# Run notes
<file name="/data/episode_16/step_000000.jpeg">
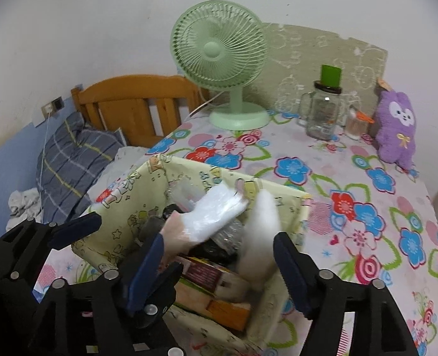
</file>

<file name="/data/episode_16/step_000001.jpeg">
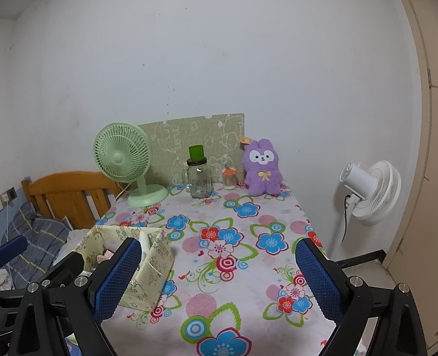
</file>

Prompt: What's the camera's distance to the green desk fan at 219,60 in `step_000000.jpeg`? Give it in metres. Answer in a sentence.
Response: The camera is 0.346 m from the green desk fan at 219,60 in `step_000000.jpeg`.

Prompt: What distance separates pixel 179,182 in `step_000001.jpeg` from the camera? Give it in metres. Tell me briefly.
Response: Around 0.860 m.

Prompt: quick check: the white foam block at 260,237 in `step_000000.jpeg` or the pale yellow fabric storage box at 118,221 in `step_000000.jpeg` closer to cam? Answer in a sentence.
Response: The white foam block is nearer.

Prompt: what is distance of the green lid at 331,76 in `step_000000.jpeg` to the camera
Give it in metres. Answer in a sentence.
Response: I'd say 0.347 m.

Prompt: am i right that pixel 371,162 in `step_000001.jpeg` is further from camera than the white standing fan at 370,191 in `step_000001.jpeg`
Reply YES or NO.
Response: YES.

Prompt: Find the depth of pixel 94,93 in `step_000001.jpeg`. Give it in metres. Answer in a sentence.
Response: It's roughly 0.709 m from the lens.

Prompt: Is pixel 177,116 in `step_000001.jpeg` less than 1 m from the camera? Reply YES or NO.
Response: YES.

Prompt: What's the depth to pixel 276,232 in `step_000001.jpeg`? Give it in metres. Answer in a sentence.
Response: Its depth is about 0.490 m.

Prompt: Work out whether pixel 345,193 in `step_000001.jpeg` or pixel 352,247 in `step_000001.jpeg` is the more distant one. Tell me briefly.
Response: Looks like pixel 352,247 in `step_000001.jpeg`.

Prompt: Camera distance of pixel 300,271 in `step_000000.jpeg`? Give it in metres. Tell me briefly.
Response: 0.074 m from the camera.

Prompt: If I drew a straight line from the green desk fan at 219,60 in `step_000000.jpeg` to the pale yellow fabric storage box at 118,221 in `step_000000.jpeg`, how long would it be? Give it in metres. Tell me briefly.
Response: Just about 0.344 m.

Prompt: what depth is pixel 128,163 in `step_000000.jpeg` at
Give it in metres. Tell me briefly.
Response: Estimated at 0.551 m.

